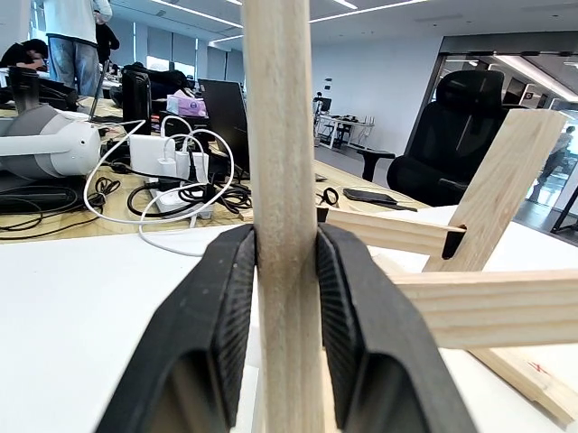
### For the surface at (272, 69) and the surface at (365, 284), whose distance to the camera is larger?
The surface at (272, 69)

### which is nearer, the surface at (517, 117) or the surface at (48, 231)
The surface at (517, 117)

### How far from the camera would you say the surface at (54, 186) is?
426 mm

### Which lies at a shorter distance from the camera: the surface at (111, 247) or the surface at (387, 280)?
The surface at (387, 280)

